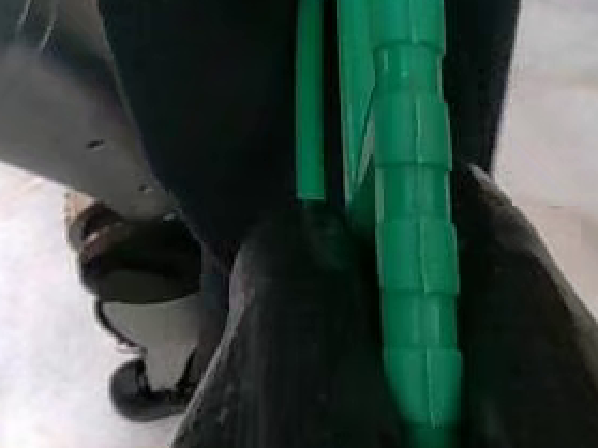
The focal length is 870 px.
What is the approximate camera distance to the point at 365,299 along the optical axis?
6.5 centimetres

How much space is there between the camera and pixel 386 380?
0.060m

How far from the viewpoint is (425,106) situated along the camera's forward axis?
0.066 metres

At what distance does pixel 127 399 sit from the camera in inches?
32.59

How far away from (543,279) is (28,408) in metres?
0.861

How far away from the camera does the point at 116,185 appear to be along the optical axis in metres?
0.397

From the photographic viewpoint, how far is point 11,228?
939 mm

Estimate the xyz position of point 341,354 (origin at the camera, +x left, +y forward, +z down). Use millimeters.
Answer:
(-3, 60, 9)

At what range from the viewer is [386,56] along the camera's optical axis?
6.8cm

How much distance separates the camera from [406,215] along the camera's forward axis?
65mm

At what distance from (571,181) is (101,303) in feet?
1.842

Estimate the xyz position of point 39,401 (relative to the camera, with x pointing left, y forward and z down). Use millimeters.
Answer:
(259, 857, 178)

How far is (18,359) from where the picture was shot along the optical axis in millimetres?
879

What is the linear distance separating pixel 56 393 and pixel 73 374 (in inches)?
0.99

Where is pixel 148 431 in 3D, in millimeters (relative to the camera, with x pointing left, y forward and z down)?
(146, 831, 202)
